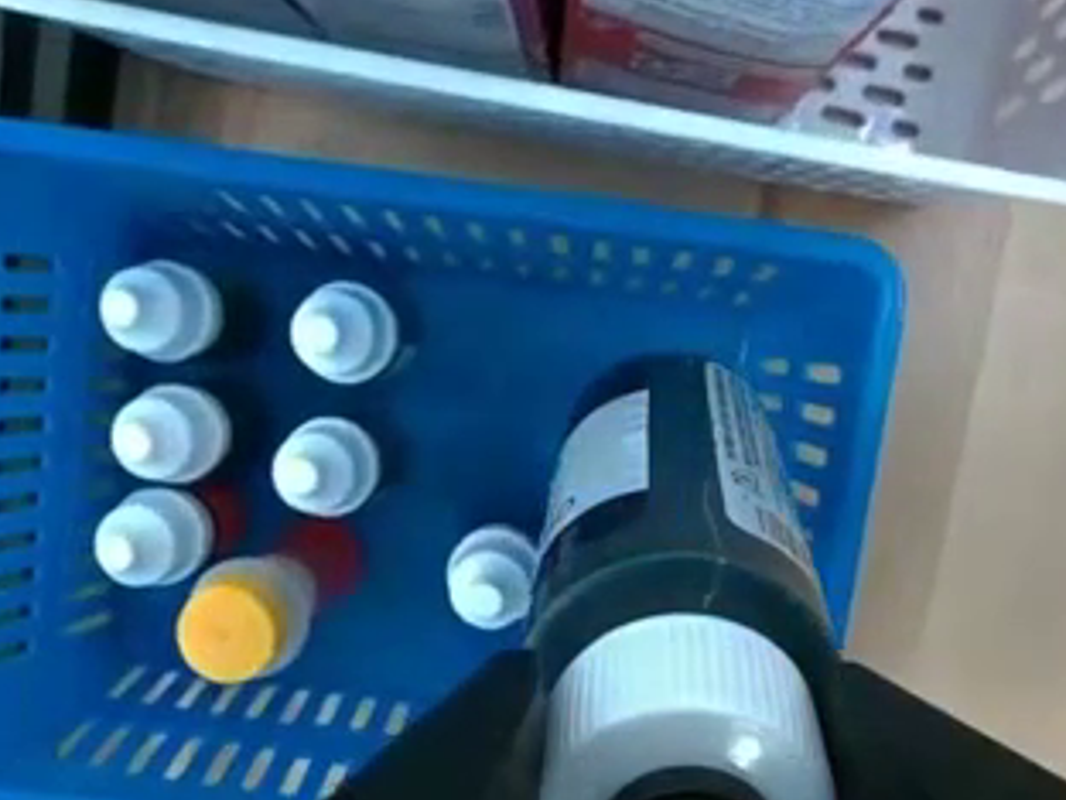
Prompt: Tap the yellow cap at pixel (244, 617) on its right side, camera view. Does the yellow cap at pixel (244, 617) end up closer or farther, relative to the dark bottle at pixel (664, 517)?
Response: Farther

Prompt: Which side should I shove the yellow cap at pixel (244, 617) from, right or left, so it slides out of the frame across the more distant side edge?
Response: Left

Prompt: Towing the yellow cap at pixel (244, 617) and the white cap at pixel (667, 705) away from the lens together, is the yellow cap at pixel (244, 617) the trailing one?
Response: No

